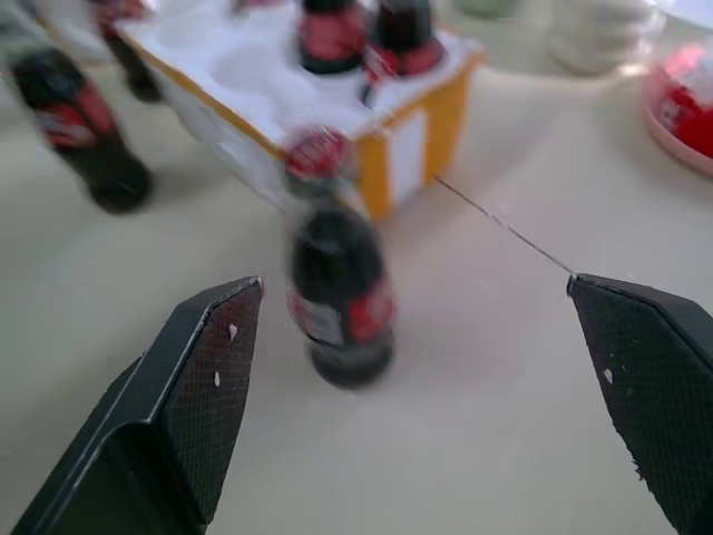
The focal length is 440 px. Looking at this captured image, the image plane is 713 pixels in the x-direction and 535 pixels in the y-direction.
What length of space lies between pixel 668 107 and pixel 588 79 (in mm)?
99

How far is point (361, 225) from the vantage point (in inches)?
8.19

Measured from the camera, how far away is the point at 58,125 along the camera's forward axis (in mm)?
305

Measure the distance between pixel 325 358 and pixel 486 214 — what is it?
0.624 feet

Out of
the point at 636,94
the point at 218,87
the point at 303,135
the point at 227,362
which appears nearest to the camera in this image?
the point at 227,362

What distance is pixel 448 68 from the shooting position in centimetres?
30.7

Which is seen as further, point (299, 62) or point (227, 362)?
point (299, 62)

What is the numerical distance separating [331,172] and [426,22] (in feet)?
0.542

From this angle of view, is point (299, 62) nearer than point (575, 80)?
Yes

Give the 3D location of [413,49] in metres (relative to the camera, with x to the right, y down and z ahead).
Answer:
(0.041, -0.146, 0.293)

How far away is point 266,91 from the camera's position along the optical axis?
317 millimetres

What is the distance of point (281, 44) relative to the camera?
353mm

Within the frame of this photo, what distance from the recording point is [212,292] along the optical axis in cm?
8.6

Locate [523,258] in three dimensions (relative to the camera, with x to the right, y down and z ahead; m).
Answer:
(0.132, -0.007, 0.339)

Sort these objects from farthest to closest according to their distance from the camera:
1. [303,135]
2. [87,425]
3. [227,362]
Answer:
[303,135]
[227,362]
[87,425]

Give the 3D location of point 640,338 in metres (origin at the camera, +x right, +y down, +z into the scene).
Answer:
(0.050, 0.012, 0.075)

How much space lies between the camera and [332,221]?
0.199 m

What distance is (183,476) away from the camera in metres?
0.062

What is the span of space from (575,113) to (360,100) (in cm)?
26.4

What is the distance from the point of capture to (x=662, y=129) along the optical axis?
38.9cm

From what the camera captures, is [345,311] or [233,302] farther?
[345,311]

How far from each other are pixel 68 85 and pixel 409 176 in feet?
0.826

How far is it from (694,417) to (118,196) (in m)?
0.402
